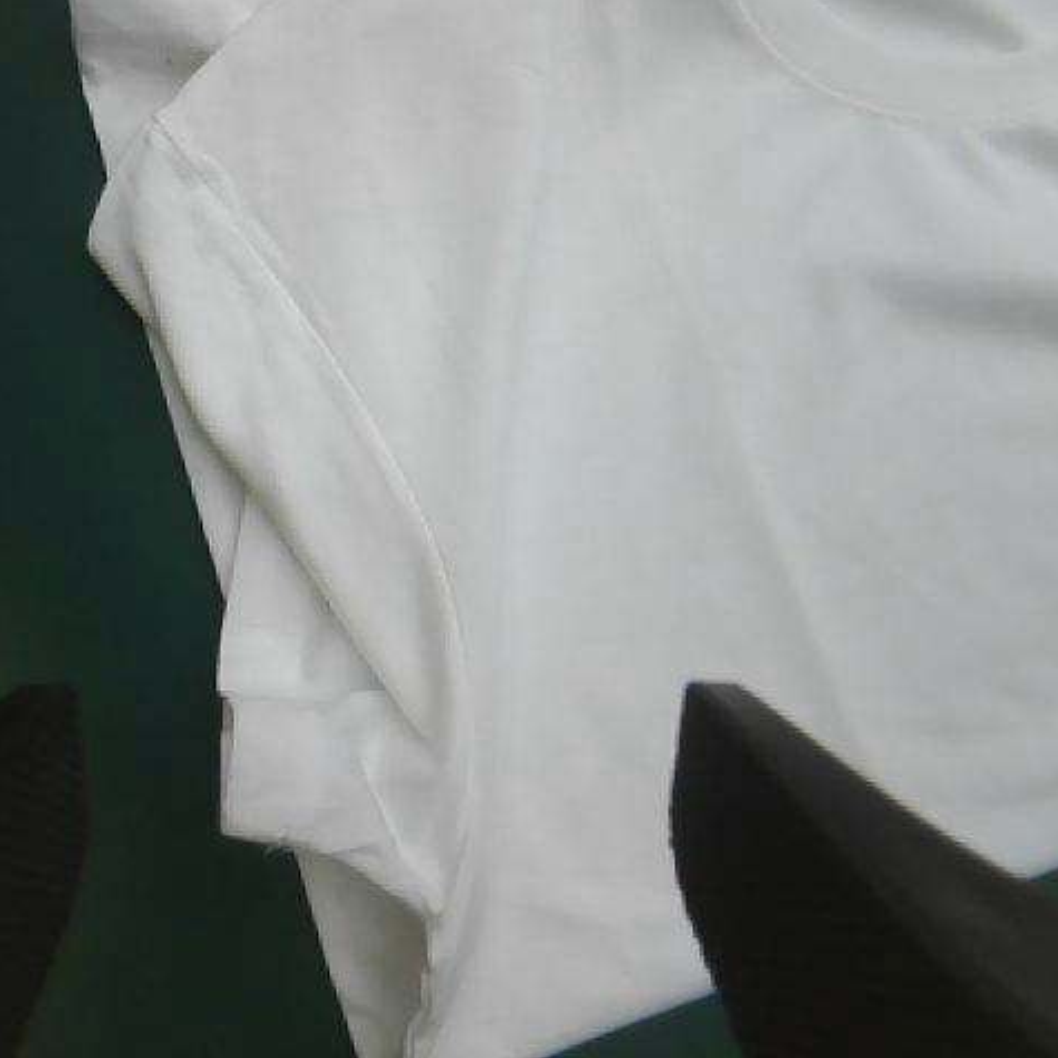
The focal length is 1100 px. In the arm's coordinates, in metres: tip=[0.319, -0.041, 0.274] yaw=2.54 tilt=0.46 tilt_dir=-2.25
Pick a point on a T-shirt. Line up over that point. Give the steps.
T-shirt: pixel (635, 337)
Where the gripper would land: (359, 649)
Gap right in the image ≈ 0.084 m
Gap up in the image ≈ 0.088 m
Image right, in the arm's axes = (cos(yaw), sin(yaw)) = (cos(2.54), sin(2.54)) = (-0.824, 0.566)
Image up, in the arm's axes = (-sin(yaw), cos(yaw)) = (-0.566, -0.824)
Move = gap right × image right + gap up × image up = 0.084 × (-0.824, 0.566) + 0.088 × (-0.566, -0.824) = (-0.119, -0.025) m
Goal = tip + move = (0.319, -0.041) + (-0.119, -0.025) = (0.200, -0.066) m
Length of the move = √((-0.119)² + (-0.025)²) = 0.122 m
Lined up already (within 0.02 m)? 0.122 ≥ 0.02, so no
